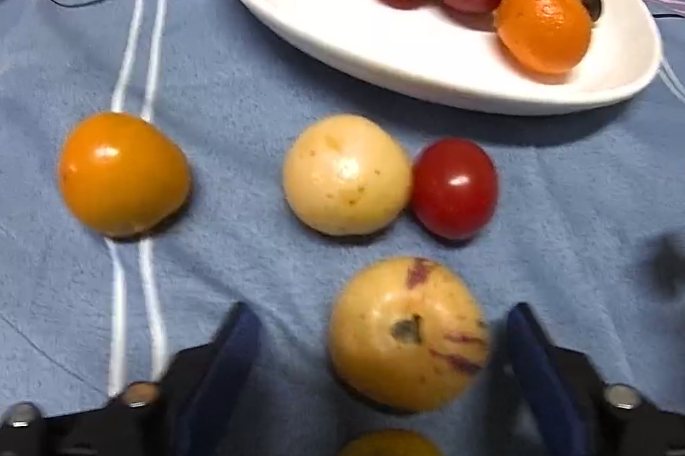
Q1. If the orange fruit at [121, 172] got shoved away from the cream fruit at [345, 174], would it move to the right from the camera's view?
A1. No

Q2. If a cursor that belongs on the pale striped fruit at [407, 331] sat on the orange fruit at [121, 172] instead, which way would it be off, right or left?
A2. Left

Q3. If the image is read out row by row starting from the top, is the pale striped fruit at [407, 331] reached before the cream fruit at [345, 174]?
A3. No

